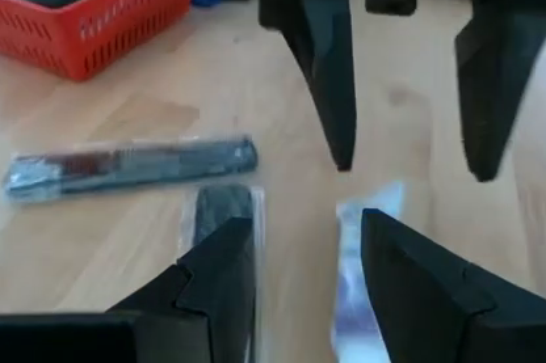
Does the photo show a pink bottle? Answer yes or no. no
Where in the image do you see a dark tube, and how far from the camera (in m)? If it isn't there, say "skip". (133, 165), 0.223 meters
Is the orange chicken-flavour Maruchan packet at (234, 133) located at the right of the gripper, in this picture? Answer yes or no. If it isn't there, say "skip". skip
